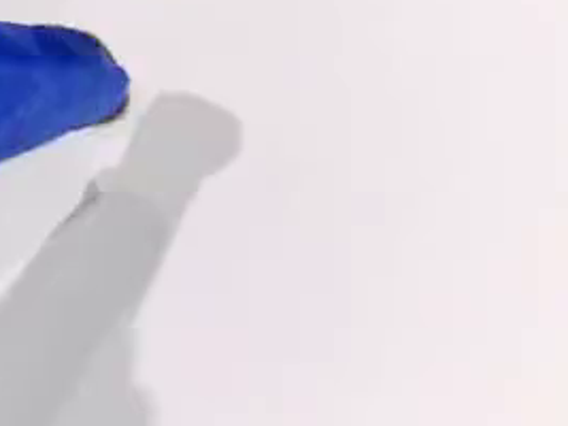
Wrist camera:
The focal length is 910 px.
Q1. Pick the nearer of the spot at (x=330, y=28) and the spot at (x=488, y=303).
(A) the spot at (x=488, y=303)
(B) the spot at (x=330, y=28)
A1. (A) the spot at (x=488, y=303)

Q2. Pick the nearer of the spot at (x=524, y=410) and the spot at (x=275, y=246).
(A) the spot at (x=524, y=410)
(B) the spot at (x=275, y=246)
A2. (A) the spot at (x=524, y=410)

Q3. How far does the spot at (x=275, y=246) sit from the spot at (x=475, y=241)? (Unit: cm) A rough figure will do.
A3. 3 cm

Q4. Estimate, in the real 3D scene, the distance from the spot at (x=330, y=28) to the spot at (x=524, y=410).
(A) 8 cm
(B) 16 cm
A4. (A) 8 cm

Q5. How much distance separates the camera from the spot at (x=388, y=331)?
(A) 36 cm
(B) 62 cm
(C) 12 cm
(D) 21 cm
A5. (C) 12 cm

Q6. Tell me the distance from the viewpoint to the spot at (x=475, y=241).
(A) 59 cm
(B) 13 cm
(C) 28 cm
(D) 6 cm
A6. (B) 13 cm

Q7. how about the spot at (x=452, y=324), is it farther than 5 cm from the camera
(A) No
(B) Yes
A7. (B) Yes

